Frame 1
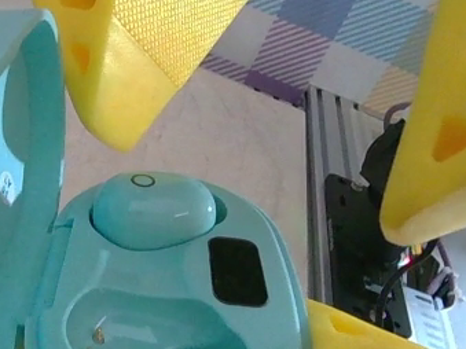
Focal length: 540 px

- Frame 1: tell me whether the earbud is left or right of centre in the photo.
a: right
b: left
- b
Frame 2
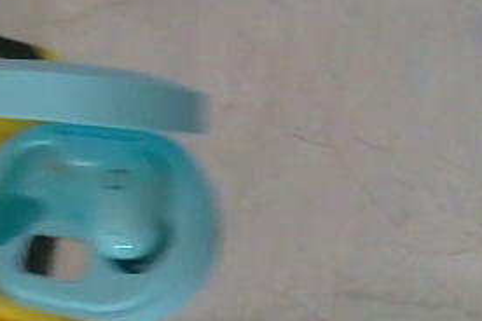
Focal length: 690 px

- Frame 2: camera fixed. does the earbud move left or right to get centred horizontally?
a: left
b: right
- b
